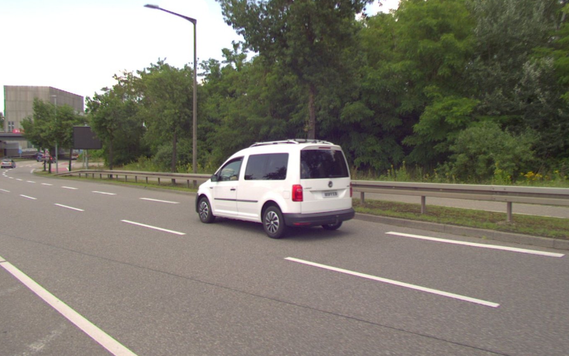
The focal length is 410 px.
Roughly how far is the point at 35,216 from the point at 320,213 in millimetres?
9541

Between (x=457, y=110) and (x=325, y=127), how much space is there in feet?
21.7

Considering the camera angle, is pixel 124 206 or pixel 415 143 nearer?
pixel 124 206

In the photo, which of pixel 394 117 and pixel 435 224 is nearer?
pixel 435 224

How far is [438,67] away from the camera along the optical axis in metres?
19.7

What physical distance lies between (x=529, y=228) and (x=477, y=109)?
12.5 metres

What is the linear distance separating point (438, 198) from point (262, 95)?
15.9 m

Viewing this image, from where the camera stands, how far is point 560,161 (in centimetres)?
1708

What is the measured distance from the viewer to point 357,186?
22.3ft

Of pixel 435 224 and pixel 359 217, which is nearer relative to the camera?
pixel 359 217

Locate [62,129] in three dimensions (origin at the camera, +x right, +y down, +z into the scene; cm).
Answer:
(-2239, -470, 4102)

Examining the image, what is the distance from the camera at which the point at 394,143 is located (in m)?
22.1

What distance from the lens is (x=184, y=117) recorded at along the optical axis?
21.9 meters

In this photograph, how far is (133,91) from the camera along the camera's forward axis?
180 feet

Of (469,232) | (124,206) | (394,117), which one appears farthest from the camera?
(394,117)

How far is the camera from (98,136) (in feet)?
107

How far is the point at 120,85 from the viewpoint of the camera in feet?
188

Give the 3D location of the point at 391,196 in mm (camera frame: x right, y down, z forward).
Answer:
(1831, 307, 7192)

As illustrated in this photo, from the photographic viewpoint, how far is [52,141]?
42.9 metres

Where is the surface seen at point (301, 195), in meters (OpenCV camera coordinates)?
(0.30, 0.30, 7.32)

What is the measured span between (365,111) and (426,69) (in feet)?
11.4

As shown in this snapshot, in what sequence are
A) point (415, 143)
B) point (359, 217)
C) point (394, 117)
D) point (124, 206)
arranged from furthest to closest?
1. point (394, 117)
2. point (415, 143)
3. point (124, 206)
4. point (359, 217)

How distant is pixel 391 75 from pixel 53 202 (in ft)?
54.2
